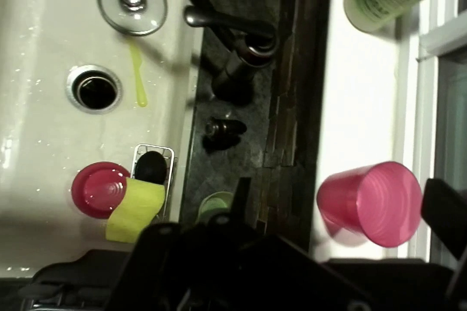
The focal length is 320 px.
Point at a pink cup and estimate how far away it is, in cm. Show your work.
Pixel: (370, 197)
Endpoints: (357, 232), (389, 161)
Size in the image = sqrt((389 - 357)^2 + (232 - 161)^2) = 78 px
Physical size ≈ 6.7 cm
Depth = focal length * physical size / size in the image = 320 * 6.7 / 78 = 27.5 cm
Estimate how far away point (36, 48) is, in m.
0.683
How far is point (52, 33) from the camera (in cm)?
69.6
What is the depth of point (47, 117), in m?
0.684
